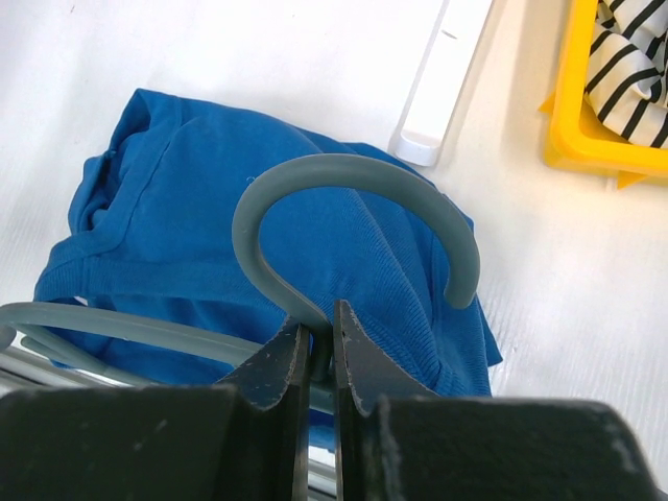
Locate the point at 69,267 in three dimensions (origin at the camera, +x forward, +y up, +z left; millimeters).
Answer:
(244, -8, 159)

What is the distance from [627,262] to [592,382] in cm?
8.5

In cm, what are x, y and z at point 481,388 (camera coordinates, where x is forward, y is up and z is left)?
(22.5, -7.4, -8.2)

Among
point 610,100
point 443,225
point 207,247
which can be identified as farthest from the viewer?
point 610,100

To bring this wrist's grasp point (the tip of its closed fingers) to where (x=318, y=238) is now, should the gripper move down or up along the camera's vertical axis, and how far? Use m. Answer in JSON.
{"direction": "up", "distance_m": 0.028}

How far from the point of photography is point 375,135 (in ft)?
0.998

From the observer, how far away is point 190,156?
0.851 ft

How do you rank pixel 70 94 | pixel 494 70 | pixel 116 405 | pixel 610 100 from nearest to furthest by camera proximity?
pixel 116 405 → pixel 610 100 → pixel 494 70 → pixel 70 94

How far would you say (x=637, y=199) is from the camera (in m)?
0.281

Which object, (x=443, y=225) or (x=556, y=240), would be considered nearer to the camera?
(x=443, y=225)

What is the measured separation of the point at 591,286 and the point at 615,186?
7.3 centimetres

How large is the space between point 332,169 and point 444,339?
6.83 inches

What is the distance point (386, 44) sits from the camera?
12.29 inches

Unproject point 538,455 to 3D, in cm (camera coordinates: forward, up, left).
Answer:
(3.1, -1.6, -1.6)

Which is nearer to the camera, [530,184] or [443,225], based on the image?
[443,225]

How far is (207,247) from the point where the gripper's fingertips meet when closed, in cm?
11.9

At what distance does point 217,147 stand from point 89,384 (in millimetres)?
204

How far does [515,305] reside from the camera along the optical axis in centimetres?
28.0

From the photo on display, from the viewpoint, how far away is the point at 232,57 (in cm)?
32.3

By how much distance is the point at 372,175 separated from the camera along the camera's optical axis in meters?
0.088

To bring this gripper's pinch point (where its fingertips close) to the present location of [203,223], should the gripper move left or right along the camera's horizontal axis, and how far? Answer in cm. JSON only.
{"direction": "left", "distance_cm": 7.5}

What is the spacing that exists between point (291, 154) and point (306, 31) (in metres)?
0.136

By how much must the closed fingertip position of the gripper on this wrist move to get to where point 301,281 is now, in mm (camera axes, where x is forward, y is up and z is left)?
(69, 6, 14)

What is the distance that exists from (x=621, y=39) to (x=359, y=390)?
0.298m

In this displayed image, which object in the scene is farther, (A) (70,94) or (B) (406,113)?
(A) (70,94)

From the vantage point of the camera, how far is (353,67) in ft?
1.025

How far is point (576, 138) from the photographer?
23.1cm
